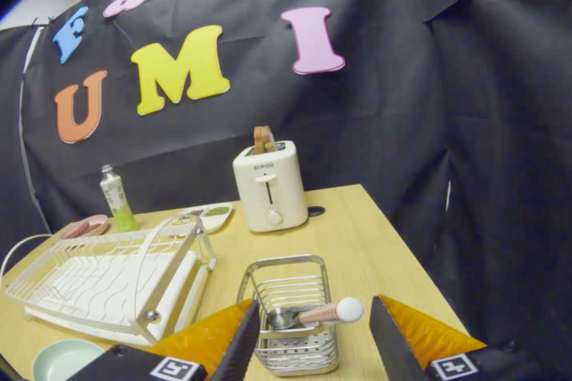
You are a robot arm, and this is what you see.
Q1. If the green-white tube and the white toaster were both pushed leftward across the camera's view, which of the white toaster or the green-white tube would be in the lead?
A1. The green-white tube

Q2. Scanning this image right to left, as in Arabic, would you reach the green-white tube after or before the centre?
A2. After

